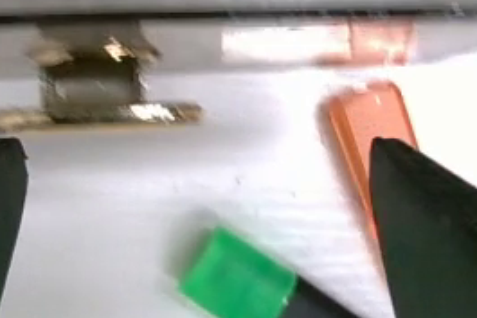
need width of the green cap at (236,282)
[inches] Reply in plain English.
Edge to edge, the green cap at (236,282) spans 1.3 inches.
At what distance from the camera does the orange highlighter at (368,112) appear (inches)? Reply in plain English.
Seen from the camera, the orange highlighter at (368,112) lies at a depth of 9.6 inches.
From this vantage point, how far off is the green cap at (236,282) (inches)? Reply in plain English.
Along the camera's viewing axis, the green cap at (236,282) is 9.1 inches out.
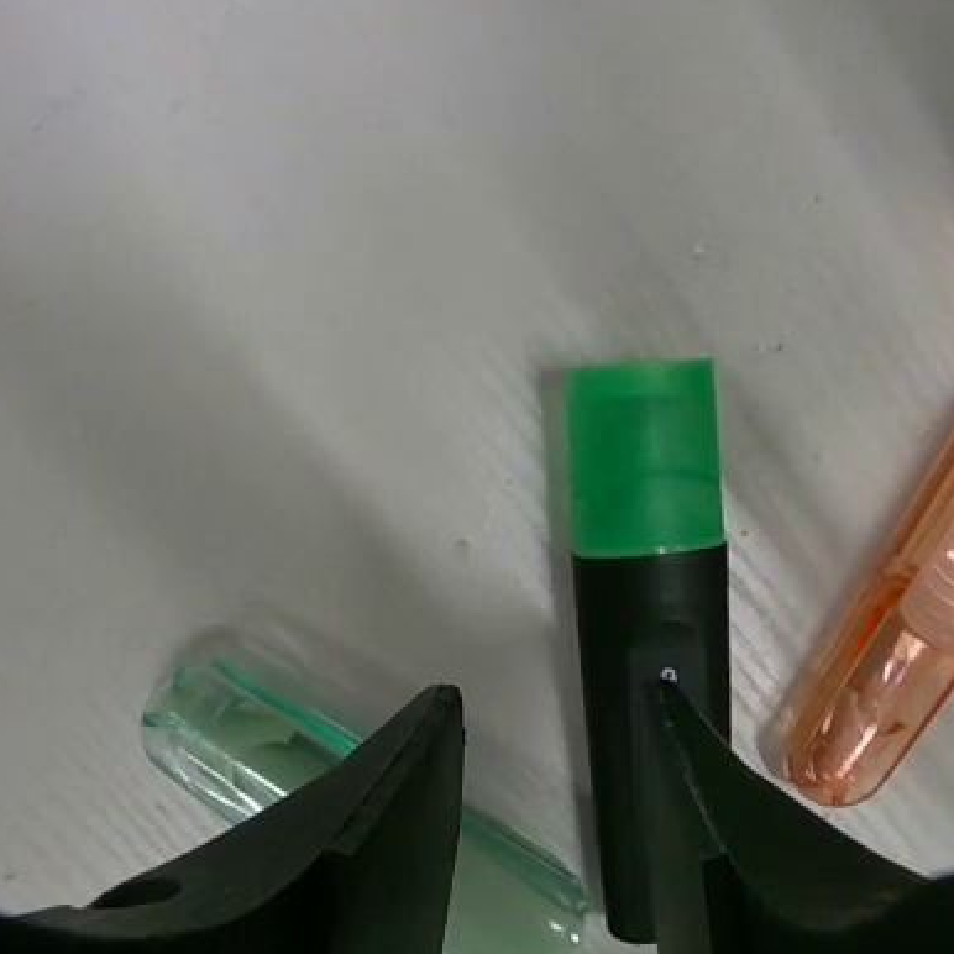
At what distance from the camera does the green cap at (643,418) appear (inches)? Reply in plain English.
Seen from the camera, the green cap at (643,418) lies at a depth of 6.3 inches.
